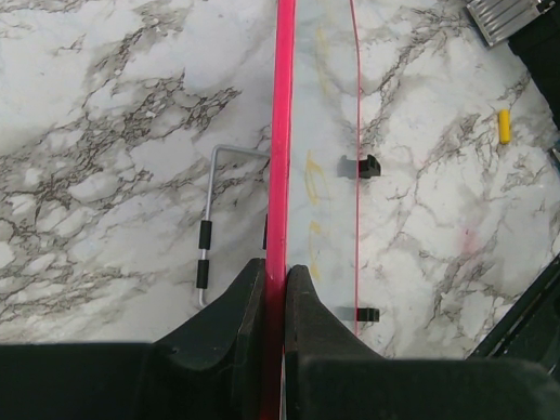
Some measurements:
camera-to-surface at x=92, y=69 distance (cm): 39
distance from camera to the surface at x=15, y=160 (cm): 35
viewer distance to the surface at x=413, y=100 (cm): 50
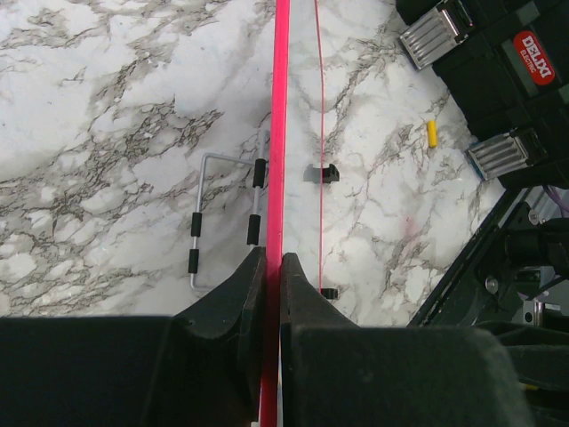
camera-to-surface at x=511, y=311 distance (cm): 58
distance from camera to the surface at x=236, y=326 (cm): 7
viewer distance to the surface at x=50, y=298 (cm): 32
